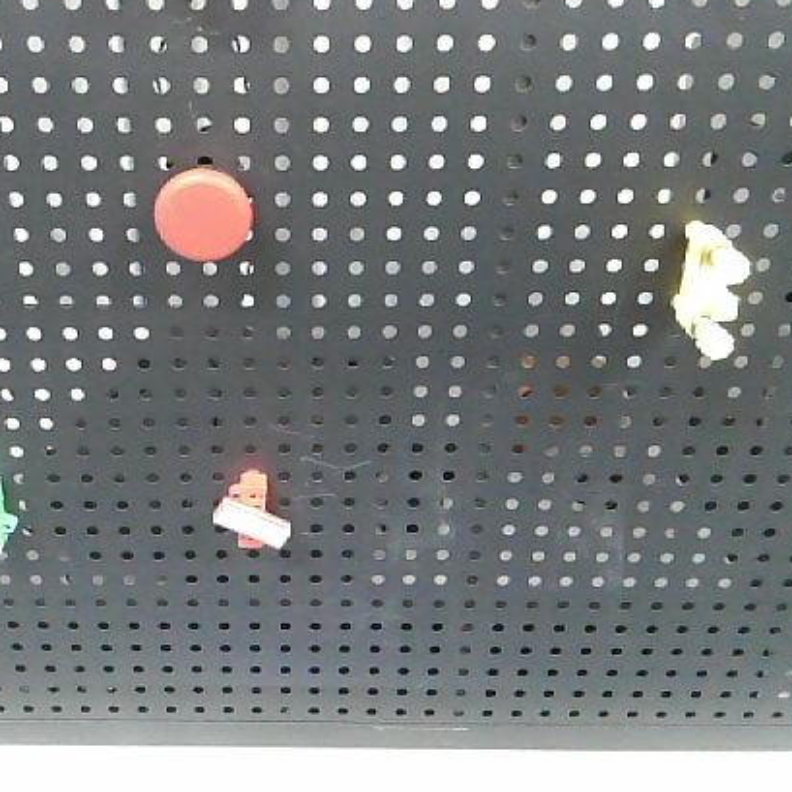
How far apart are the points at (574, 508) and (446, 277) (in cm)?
14.1
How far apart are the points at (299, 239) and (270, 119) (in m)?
0.053
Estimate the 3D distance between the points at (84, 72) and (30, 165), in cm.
4.5
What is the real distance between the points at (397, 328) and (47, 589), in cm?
23.0
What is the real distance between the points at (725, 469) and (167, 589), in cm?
28.1
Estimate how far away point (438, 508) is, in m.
0.467
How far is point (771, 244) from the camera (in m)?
0.407
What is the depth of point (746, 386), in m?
0.436
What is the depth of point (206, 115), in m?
0.380
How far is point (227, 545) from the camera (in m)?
0.477
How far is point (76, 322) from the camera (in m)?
0.420
